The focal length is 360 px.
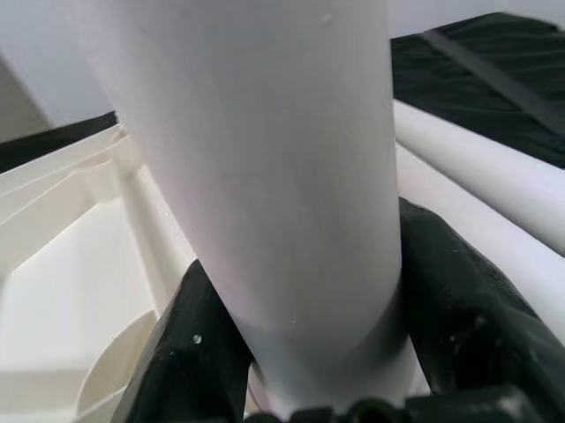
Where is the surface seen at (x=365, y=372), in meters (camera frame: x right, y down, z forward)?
(0.016, 0.032, 0.069)

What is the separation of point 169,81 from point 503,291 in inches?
2.46

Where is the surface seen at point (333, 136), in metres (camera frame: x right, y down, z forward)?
(0.008, -0.011, 0.054)

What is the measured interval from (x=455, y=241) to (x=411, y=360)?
0.098ft

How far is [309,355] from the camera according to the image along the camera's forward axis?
0.210 feet

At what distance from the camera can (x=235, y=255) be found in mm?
55

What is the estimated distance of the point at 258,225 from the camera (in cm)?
5.3

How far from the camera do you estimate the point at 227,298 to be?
6.1 cm

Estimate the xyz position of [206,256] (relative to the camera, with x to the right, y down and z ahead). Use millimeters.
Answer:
(-12, 8, 58)

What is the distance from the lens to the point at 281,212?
2.06 inches

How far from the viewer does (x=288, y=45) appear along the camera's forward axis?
0.166 ft

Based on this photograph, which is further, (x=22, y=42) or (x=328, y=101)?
(x=22, y=42)

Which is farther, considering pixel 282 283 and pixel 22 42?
pixel 22 42

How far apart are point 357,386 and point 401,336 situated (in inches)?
0.52

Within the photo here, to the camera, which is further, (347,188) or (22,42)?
(22,42)

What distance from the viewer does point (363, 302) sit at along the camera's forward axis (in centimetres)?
6.0

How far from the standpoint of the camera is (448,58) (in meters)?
0.433

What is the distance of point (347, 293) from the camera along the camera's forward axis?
58mm

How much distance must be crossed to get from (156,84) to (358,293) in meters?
0.045

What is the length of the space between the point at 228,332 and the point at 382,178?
0.038 m
